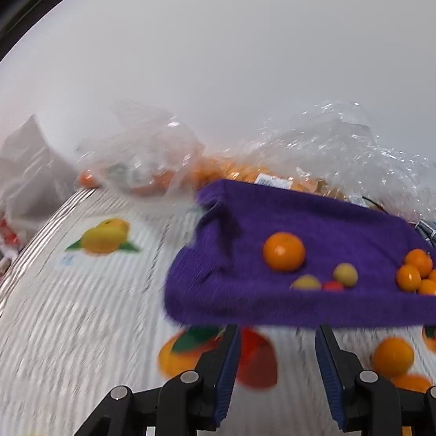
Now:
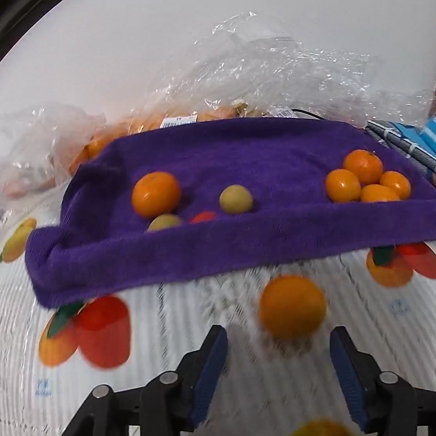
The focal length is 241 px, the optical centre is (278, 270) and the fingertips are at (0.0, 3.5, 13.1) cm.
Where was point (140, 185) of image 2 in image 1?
[273, 241]
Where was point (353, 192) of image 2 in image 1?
[416, 284]
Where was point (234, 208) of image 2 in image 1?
[347, 281]
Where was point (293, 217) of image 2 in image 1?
[395, 300]
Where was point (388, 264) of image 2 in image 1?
[434, 337]
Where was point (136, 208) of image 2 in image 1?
[267, 259]
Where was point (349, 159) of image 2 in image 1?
[410, 255]
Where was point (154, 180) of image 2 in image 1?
[289, 241]
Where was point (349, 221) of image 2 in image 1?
[419, 306]
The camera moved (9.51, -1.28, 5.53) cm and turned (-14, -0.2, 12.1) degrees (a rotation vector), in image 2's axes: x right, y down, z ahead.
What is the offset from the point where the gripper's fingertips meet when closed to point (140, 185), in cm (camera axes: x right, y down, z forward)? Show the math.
Match in image 1: (273, 241)
Lens distortion: too large to triangulate
Depth ≈ 15.6 cm
Right of the camera ≈ -10.7 cm
Down from the camera ≈ -6.6 cm
Offset = (right, down, depth) - fingertips = (-10.7, -6.6, 15.6) - (0.0, 3.5, 13.1) = (-10.7, -10.1, 2.5) cm
If I closed now, would that point be between the fingertips? no
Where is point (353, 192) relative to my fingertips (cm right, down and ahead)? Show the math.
Match in image 1: (416, 284)
Lens distortion: too large to triangulate
Depth ≈ 19.2 cm
Right of the camera ≈ 6.4 cm
Down from the camera ≈ -6.7 cm
Offset = (right, down, depth) - fingertips = (6.4, -6.7, 19.2) - (0.0, 3.5, 13.1) = (6.4, -10.2, 6.1) cm
If I closed now, would that point be between the fingertips? no
